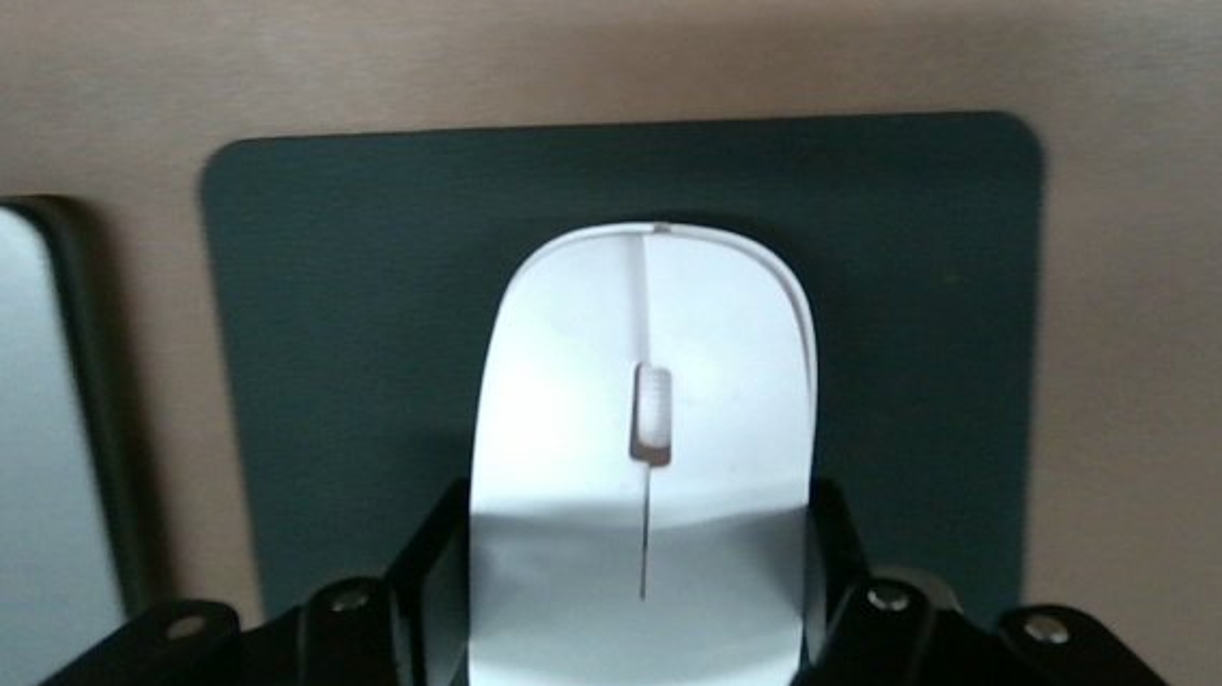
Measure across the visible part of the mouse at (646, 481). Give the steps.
True size ≈ 5.6 cm
Opposite edges: (472, 479), (808, 483)
Apparent size = √((808 - 472)² + (483 - 479)²) = 336 px
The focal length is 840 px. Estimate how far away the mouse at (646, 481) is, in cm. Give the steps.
Distance from the camera = focal length · true size / apparent size = 840 · 5.6 / 336 = 14.0 cm
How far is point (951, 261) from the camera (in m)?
0.166
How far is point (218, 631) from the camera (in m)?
0.105
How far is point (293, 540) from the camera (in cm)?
17.2
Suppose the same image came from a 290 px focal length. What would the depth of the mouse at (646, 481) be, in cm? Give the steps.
Distance from the camera = focal length · true size / apparent size = 290 · 5.6 / 336 = 4.8 cm
